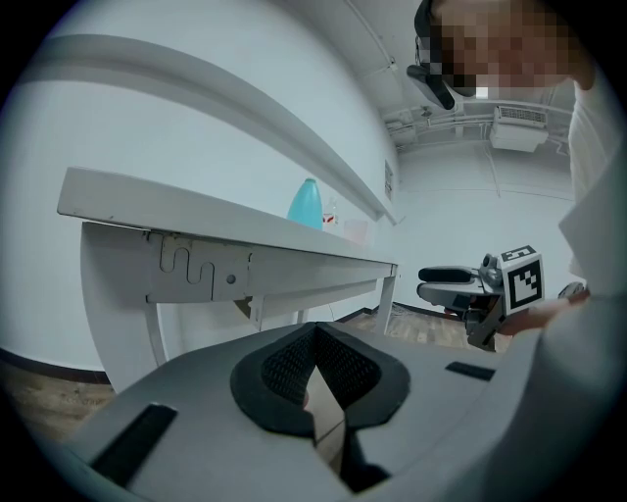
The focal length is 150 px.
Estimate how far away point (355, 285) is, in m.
0.427
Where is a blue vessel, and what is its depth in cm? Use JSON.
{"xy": [305, 204], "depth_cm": 29.5}
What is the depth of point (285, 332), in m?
0.093
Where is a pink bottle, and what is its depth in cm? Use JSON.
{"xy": [355, 232], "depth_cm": 46.9}
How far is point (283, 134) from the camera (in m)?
0.794
